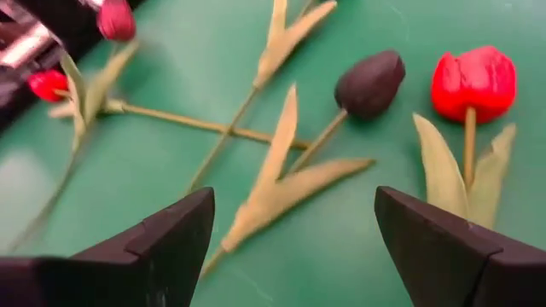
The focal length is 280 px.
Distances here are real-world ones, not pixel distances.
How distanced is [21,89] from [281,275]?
36.8 centimetres

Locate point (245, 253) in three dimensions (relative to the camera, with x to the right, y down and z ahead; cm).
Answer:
(-1.6, 6.1, 16.6)

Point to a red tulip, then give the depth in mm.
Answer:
[475,81], 145 mm

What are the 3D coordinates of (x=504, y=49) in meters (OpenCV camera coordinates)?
(0.144, -0.063, 0.170)

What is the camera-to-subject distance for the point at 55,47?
345 millimetres

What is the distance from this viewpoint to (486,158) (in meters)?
0.136

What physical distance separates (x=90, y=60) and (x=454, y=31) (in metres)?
0.382

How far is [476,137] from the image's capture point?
0.152 m

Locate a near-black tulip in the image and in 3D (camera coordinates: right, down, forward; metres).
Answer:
(369,83), at (0.057, -0.040, 0.159)

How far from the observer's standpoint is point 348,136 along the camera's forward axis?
178 millimetres

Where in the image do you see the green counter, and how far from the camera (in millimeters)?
(342, 255), 148 millimeters

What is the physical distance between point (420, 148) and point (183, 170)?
163 millimetres

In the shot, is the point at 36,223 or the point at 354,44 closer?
the point at 354,44

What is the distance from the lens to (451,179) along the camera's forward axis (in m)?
0.131

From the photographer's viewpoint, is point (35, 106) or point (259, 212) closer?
point (259, 212)

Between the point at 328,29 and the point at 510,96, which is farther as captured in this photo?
the point at 328,29

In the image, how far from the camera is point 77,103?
0.264 meters

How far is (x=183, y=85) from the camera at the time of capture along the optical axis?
25.7 cm

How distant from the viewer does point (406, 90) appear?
0.179 m

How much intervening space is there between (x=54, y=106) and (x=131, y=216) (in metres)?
0.211
